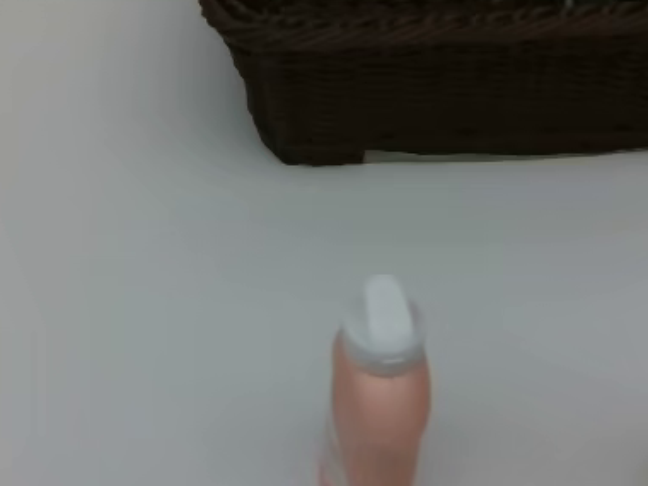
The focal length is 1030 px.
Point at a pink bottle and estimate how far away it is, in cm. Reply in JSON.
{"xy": [377, 422], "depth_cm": 34.2}
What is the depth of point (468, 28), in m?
0.450
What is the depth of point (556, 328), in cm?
47.7
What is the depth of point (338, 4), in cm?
61.8
